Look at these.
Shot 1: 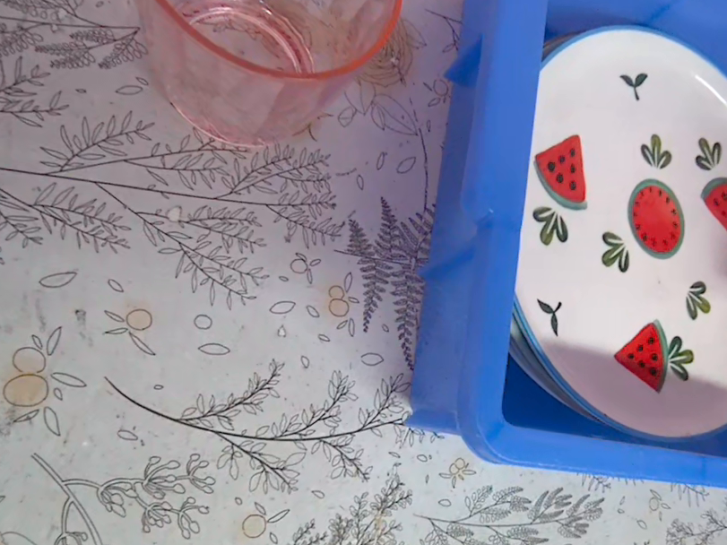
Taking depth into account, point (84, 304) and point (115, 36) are 10.2 cm apart.
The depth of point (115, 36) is 28.1 cm.
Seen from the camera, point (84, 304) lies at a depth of 25.9 cm.
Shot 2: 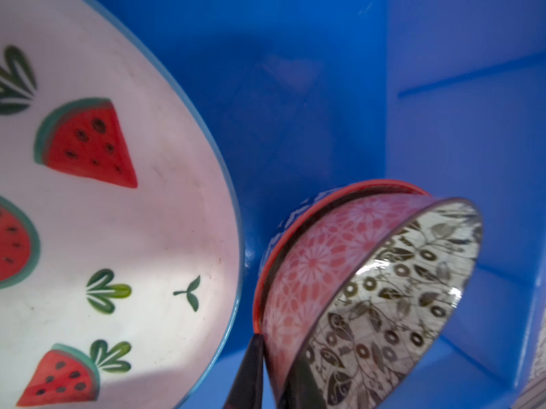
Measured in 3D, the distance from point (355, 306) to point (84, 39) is 17.3 cm.
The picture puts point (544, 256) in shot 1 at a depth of 28.3 cm.
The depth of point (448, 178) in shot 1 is 29.1 cm.
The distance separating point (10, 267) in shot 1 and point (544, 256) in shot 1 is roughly 21.3 cm.
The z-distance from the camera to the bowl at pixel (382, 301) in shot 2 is 14.1 cm.
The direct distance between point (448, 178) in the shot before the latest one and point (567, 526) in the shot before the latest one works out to 18.3 cm.
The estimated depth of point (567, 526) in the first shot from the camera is 30.0 cm.
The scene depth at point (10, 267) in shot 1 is 25.5 cm.
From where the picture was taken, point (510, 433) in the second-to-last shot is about 19.3 cm away.
